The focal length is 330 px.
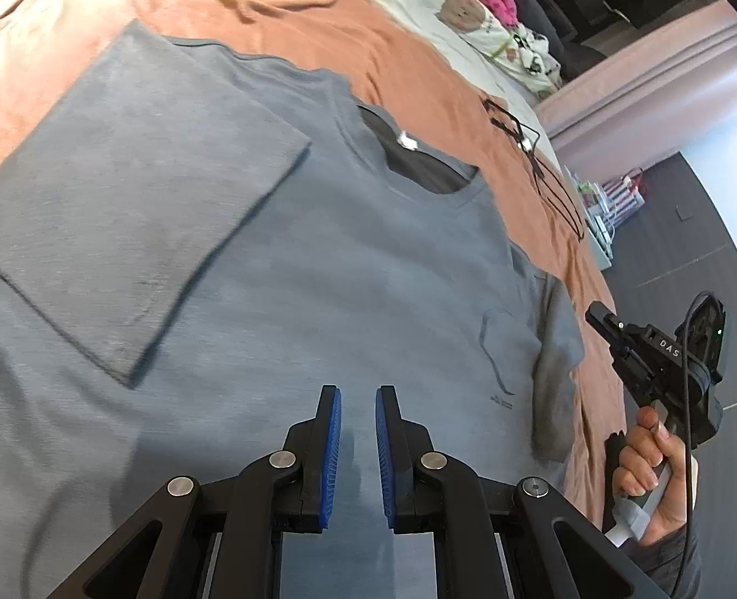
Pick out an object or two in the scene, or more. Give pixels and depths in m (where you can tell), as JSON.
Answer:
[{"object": "dark floor", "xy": [706, 236]}, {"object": "orange bedspread", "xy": [409, 58], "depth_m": 0.402}, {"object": "grey-blue T-shirt", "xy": [333, 269], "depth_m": 0.203}]

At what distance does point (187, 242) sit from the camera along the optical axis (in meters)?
0.143

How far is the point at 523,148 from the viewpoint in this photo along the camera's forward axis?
578mm

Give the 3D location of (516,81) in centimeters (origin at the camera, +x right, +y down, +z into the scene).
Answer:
(64.4, -93.7, 110.3)

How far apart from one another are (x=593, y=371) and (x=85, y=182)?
642 millimetres

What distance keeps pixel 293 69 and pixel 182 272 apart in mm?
212

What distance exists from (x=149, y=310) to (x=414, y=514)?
12.8 centimetres

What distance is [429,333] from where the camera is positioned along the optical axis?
23.9 cm

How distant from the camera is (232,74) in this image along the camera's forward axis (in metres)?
0.199

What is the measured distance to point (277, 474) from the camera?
0.221 feet

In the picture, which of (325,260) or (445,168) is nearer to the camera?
(325,260)

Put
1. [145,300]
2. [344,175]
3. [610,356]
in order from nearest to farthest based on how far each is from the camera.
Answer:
[145,300] → [344,175] → [610,356]

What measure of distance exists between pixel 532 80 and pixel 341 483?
61.94 inches

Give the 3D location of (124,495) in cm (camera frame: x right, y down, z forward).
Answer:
(-9.6, 7.7, 8.8)

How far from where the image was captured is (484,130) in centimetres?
45.1

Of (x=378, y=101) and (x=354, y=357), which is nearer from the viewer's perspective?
(x=354, y=357)

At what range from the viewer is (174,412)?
115 millimetres

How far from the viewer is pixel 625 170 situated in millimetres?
1204
